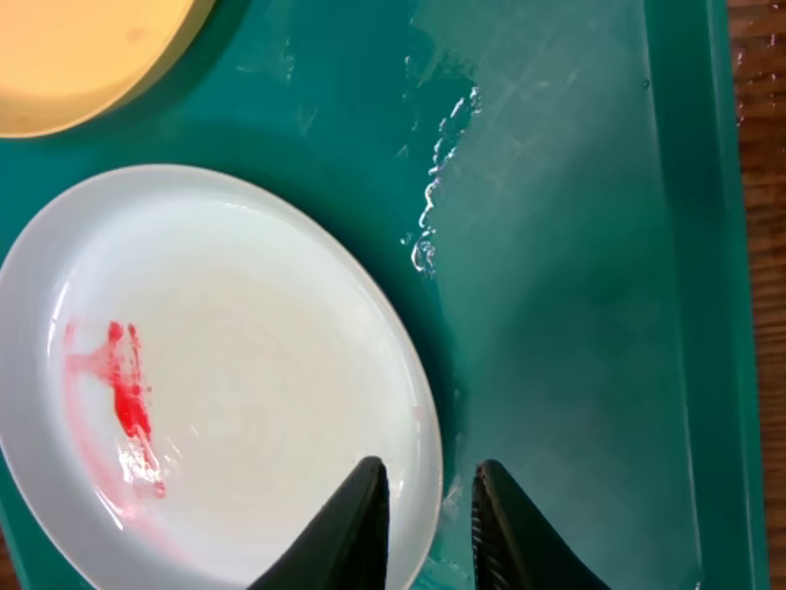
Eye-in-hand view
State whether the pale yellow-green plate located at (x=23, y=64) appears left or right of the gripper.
The side of the gripper that the pale yellow-green plate located at (x=23, y=64) is on is the left.
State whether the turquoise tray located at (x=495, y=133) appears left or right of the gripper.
The side of the gripper that the turquoise tray located at (x=495, y=133) is on is the right.
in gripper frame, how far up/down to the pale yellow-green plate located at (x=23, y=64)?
For the arm to point straight at the pale yellow-green plate located at (x=23, y=64), its up/down shift in the tool frame is 0.067 m up.
